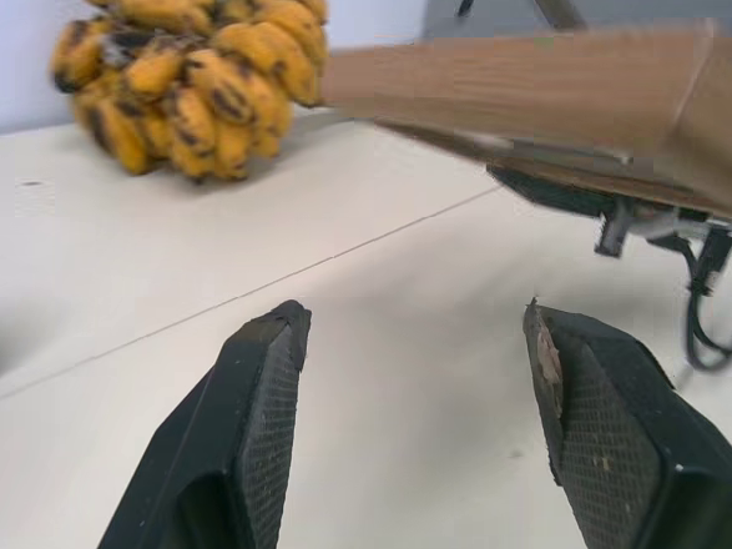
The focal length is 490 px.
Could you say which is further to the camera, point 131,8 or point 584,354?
point 131,8

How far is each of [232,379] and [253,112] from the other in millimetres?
460

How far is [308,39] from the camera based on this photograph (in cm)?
52.4

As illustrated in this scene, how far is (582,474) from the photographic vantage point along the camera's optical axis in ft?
0.247

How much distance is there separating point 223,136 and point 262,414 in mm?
480

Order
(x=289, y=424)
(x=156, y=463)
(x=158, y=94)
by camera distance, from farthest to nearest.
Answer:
1. (x=158, y=94)
2. (x=289, y=424)
3. (x=156, y=463)

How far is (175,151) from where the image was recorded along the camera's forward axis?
0.492 m

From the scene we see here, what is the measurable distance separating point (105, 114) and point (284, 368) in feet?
1.751

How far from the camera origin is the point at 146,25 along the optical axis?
0.503 m

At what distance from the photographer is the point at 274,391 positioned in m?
0.076

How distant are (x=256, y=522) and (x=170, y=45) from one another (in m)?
0.522

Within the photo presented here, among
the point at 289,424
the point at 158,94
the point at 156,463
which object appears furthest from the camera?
the point at 158,94

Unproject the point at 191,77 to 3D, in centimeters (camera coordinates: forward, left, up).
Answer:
(46.4, 16.6, 18.7)

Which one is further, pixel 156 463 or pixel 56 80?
pixel 56 80

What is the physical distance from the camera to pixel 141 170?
540 millimetres

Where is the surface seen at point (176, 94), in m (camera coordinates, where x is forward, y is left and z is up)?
(0.471, 0.182, 0.174)

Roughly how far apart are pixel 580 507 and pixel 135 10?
58.4 centimetres

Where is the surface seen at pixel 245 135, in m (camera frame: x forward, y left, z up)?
(0.513, 0.126, 0.146)

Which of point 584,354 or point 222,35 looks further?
point 222,35

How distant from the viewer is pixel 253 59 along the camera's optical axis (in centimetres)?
48.7

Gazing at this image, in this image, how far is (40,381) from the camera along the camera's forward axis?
0.291 m

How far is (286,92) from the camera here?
0.542 metres

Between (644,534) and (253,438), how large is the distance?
2.06 inches
